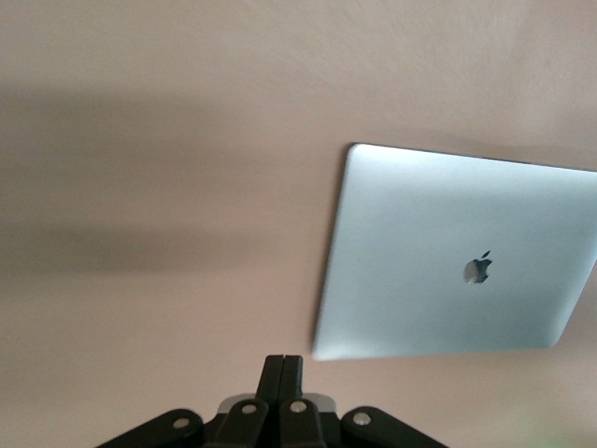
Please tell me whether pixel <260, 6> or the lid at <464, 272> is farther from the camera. the lid at <464, 272>
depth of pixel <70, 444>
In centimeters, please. 36 centimeters
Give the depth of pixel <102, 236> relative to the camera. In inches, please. 12 inches
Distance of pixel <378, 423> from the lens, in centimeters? 10 centimeters
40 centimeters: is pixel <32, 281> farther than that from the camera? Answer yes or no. no
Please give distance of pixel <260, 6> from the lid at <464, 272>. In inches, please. 12 inches
